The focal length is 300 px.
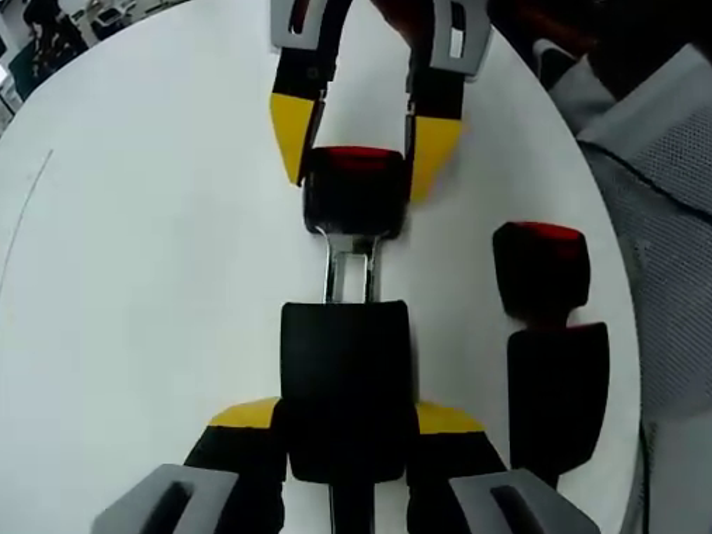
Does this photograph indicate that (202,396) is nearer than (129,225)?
Yes

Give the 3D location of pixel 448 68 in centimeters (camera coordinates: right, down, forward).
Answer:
(4.1, -8.6, 10.4)

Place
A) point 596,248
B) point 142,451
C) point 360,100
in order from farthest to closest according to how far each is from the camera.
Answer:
point 360,100 → point 596,248 → point 142,451

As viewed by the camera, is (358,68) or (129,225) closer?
(129,225)

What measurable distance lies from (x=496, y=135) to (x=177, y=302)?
231mm

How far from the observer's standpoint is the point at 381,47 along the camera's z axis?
0.22 meters

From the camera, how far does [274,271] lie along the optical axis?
0.476 ft

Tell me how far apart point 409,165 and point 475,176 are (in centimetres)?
5.8

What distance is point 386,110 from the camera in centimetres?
18.7

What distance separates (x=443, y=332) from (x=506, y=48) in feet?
1.07

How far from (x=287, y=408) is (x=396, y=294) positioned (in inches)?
2.88

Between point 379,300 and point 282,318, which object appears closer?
point 282,318

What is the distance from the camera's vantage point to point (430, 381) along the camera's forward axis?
12.7 cm

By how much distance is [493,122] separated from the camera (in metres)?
0.19

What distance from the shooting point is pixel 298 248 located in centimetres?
15.0

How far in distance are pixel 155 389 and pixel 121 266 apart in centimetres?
8.1

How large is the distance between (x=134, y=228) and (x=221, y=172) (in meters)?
0.07

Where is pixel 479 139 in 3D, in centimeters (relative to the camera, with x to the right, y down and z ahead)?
(8.6, -8.7, 18.0)

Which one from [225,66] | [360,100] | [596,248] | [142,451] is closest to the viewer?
[142,451]

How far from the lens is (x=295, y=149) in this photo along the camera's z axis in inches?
5.24

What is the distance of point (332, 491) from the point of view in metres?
0.10

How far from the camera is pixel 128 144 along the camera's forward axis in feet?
0.60

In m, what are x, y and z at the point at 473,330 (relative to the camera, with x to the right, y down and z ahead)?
(0.058, 0.031, 0.135)
